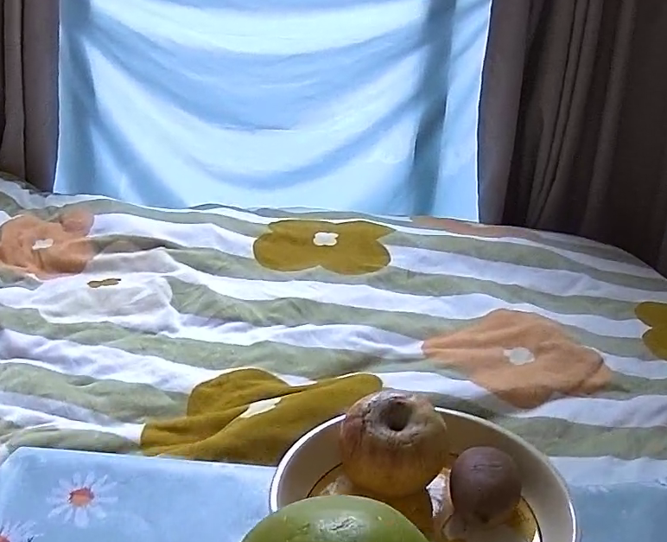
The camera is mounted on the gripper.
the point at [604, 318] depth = 1.09 m
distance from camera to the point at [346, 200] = 1.72 m
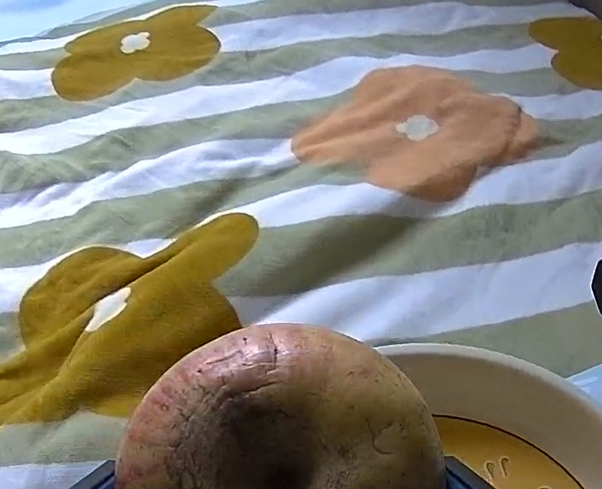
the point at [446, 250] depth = 0.59 m
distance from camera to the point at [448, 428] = 0.26 m
